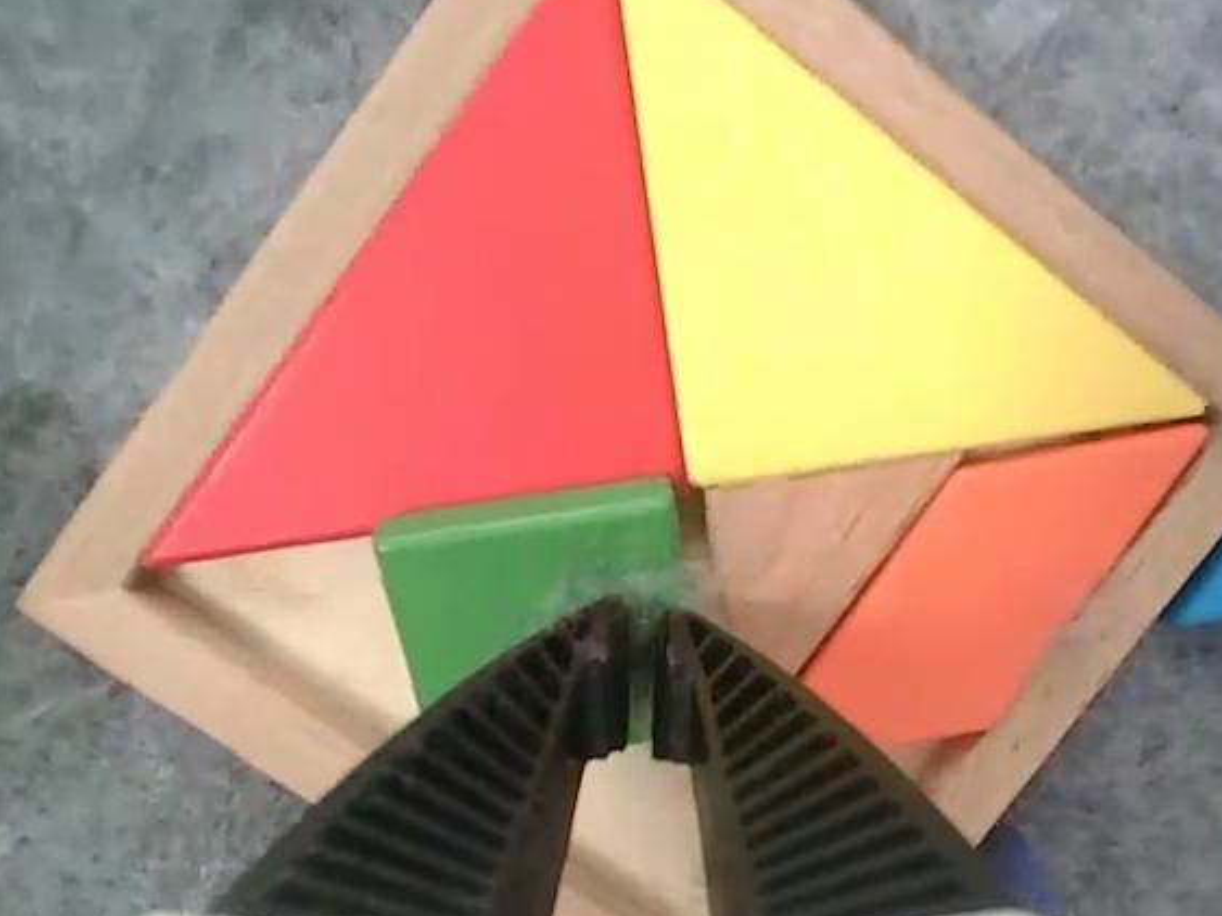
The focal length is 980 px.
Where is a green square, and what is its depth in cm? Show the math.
Location: (478, 574)
Opposite edges: (395, 617), (678, 533)
Span in the image = √((678 - 395)² + (617 - 533)²) = 295 px
Actual span ≈ 3.8 cm
Depth = focal length · actual span / span in the image = 980 · 3.8 / 295 = 12.6 cm
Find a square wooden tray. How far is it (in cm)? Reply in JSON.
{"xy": [272, 647], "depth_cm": 13.3}
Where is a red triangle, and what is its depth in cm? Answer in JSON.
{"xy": [482, 357], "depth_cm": 12.6}
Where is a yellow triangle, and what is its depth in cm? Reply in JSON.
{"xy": [854, 317], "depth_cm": 12.8}
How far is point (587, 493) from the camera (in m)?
0.13
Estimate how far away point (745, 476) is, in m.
0.13
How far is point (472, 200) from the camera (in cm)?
12.3
